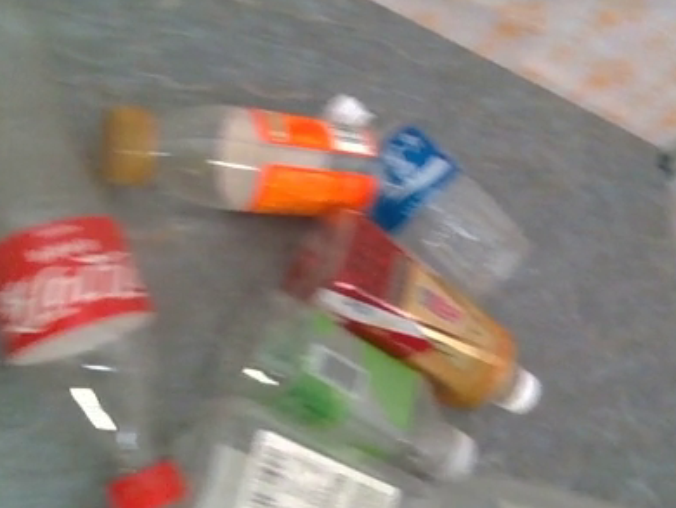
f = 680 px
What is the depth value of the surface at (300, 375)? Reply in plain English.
Its depth is about 33.3 centimetres.
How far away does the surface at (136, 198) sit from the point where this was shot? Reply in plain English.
Roughly 38.4 centimetres.
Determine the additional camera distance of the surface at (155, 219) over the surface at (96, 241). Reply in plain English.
9.0 centimetres farther.
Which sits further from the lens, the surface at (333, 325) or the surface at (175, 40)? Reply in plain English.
The surface at (175, 40) is deeper.
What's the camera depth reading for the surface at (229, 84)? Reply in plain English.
Roughly 45.2 centimetres from the viewpoint.
